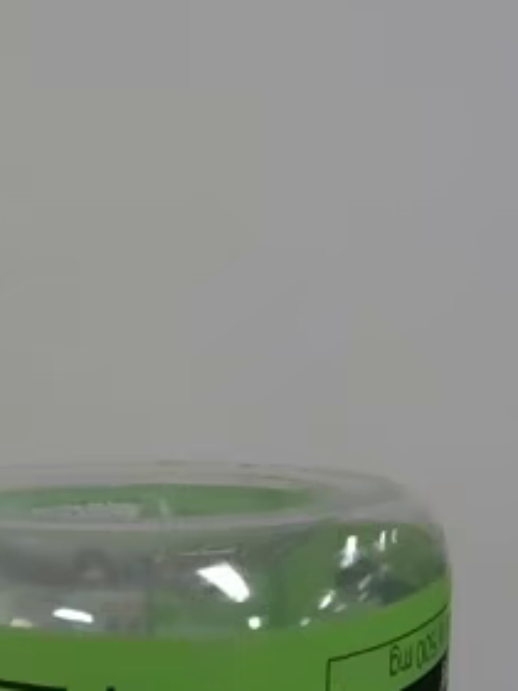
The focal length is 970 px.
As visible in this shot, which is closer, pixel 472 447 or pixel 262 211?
pixel 262 211

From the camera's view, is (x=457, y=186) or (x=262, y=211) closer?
(x=262, y=211)

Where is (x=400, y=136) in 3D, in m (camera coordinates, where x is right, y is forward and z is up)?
(0.043, 0.312, 0.064)

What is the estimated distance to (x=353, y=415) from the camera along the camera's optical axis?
32.9 centimetres

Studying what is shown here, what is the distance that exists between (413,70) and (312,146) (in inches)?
1.86

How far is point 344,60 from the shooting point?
0.945 feet

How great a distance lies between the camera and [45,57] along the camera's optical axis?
22.2 centimetres

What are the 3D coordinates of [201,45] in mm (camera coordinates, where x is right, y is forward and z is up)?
(-15, 251, 76)

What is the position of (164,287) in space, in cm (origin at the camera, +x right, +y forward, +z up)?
(-2.6, 26.0, 1.5)

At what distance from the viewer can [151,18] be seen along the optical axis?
240 mm

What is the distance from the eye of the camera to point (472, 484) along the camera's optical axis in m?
0.39

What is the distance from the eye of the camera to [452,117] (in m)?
0.33

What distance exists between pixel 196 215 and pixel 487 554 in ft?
0.73

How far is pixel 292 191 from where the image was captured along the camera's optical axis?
285 millimetres

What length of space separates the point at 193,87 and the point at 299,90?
0.126ft

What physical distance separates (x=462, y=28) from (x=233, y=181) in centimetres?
10.2

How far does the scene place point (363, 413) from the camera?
0.33 metres

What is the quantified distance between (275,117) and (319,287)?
5.6 centimetres

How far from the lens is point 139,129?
0.24m

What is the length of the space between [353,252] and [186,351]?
70 millimetres
